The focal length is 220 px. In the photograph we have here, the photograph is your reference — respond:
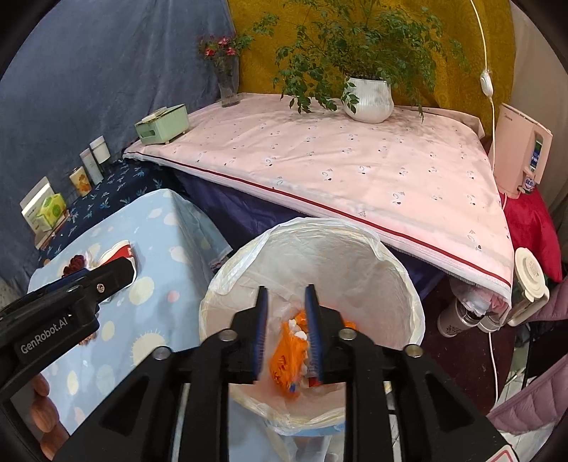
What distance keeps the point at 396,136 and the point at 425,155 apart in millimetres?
108

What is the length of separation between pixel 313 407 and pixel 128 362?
0.235m

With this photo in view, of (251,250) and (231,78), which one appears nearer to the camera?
(251,250)

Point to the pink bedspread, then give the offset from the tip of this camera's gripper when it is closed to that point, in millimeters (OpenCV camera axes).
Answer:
[355, 167], offset (125, -165, 240)

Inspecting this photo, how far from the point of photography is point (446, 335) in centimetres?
39.0

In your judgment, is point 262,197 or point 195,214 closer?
point 262,197

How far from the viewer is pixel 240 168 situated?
40.3cm

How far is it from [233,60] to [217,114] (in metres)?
0.353

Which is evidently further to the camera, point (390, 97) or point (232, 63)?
point (232, 63)

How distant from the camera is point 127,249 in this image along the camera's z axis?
310mm

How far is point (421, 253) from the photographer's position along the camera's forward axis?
0.814 feet

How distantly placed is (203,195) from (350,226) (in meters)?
0.712

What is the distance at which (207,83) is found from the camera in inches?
37.76

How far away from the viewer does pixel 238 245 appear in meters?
0.909

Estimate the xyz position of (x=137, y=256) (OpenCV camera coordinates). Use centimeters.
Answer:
(-26.4, 3.1, 32.9)

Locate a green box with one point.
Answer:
[163, 124]

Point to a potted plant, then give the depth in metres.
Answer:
(369, 96), 0.474 metres

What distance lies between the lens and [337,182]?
33.9 cm

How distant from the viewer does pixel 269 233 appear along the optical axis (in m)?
0.292

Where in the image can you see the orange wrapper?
(288, 355)

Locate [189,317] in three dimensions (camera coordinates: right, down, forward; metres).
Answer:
(-0.119, 0.097, 0.244)
